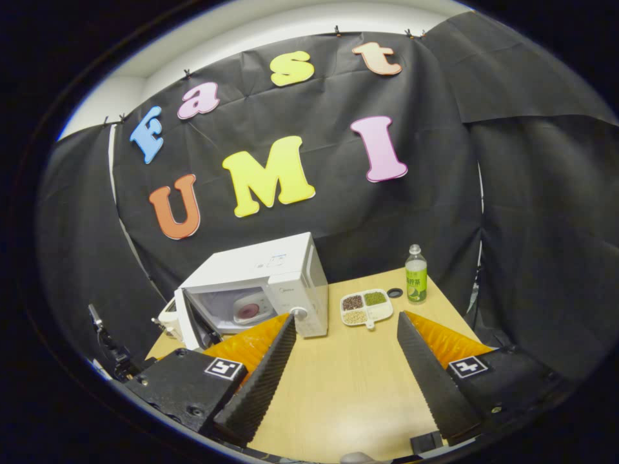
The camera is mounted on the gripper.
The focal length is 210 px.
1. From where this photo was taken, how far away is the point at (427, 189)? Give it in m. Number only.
0.74
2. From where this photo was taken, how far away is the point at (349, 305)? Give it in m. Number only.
0.62
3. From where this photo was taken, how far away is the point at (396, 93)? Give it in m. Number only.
0.61
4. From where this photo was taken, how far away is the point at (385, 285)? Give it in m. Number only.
0.67
